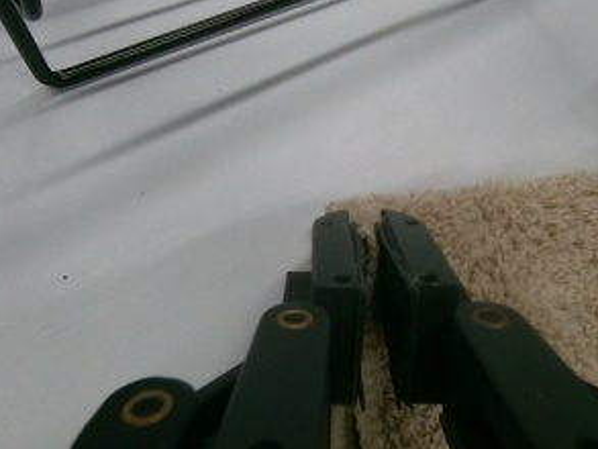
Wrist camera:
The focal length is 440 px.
### Please report the distance between the lens and the towel at 547,256. In mm, please. Leave out the unit.
107

### Please report the distance between the lens and point 198,331. In mm, please. Leave out the unit.
106

### Please report the distance between the lens and point 15,272. In mm, please. Leave out the unit.
104

### Please report the distance between the lens and point 305,194. In mm, please. Leave out the unit.
125

### Please report the distance between the lens and point 345,364. In mm, please. Leave out the unit.
76

### Please report the distance between the lens and point 45,3. In mm, please. Leave out the unit.
133

